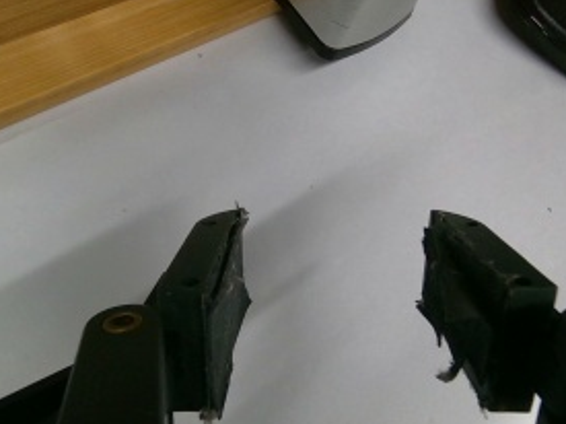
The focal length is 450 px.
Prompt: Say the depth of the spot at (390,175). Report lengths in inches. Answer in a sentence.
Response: Along the camera's viewing axis, the spot at (390,175) is 7.0 inches out.

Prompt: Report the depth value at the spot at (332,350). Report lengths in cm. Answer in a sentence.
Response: The depth of the spot at (332,350) is 15.5 centimeters.

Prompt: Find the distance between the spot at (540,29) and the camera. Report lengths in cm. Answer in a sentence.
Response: The estimated depth of the spot at (540,29) from the camera is 20.3 centimeters.

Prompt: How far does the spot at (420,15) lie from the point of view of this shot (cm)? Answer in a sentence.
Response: The spot at (420,15) appears at a camera distance of 20.3 centimeters.

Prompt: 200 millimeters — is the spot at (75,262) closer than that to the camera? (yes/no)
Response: yes

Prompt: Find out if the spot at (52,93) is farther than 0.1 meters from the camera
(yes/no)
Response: yes

